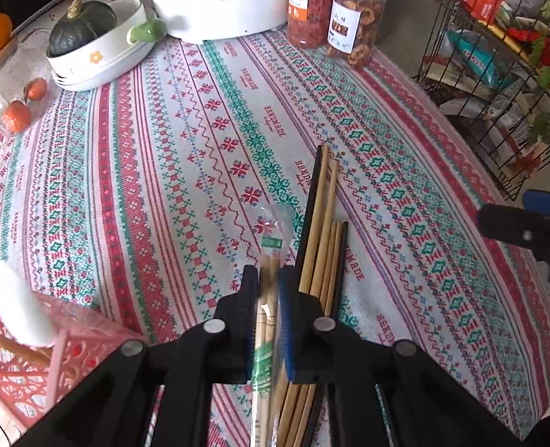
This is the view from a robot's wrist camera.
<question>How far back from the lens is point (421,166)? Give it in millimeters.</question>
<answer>Approximately 224 millimeters.</answer>
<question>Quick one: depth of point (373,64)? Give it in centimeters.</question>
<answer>The camera is 28.2 centimeters from point (373,64).</answer>
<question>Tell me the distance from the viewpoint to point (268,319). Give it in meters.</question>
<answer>It's 0.121 meters away.</answer>
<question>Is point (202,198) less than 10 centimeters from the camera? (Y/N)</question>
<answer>N</answer>
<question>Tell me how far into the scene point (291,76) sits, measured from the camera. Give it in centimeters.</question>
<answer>Looks like 26.6 centimeters.</answer>
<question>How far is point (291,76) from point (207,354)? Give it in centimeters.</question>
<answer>About 28.4 centimeters.</answer>
